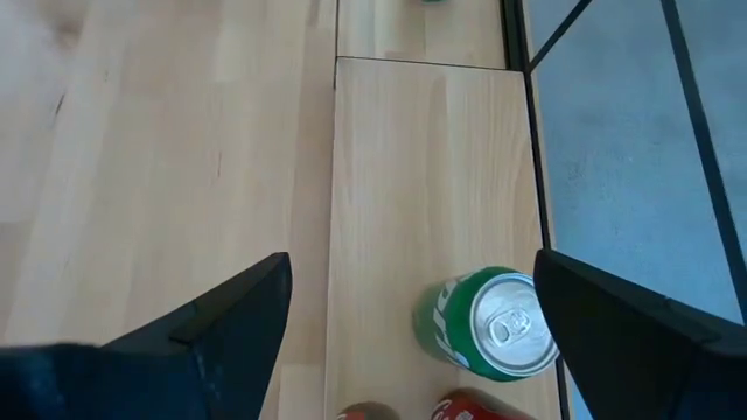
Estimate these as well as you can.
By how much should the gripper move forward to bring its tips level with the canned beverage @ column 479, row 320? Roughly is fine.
3 in
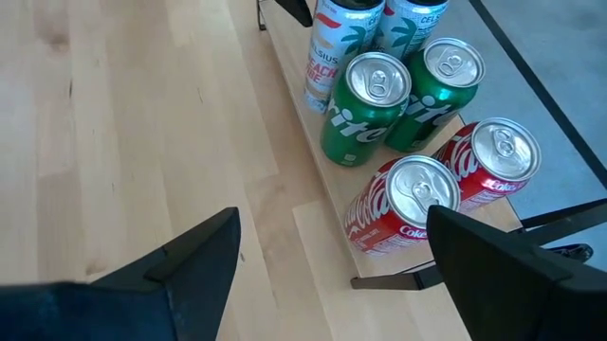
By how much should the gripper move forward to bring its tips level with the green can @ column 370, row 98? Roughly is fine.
6 in
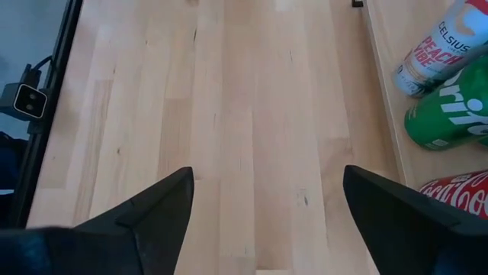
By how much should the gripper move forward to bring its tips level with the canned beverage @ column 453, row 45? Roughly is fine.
6 in
